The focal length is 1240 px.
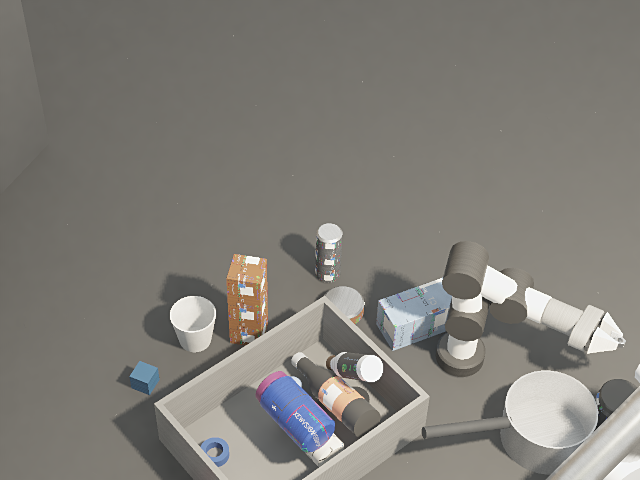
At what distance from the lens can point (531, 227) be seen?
270.5cm

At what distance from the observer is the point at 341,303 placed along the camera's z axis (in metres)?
2.51

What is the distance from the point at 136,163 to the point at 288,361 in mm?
649

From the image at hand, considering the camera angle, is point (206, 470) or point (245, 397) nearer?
point (206, 470)

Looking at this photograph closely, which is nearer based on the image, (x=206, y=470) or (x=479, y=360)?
(x=206, y=470)

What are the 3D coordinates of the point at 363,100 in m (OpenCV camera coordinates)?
(0.104, -0.332, 2.962)

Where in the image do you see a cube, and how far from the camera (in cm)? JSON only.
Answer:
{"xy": [144, 378], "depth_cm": 237.6}

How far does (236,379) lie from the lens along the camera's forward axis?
93.06 inches

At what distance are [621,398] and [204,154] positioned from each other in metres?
1.10

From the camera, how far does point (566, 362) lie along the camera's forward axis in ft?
8.10

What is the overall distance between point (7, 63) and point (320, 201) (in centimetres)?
72.6

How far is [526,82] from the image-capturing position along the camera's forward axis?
3.02 metres

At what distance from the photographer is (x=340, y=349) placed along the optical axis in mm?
2450

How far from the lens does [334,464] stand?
7.117ft

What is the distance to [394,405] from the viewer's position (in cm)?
237.7

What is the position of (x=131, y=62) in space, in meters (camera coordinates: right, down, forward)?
(-0.460, -0.433, 3.035)

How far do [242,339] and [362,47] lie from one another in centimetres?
95.5

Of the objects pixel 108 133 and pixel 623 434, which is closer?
pixel 623 434
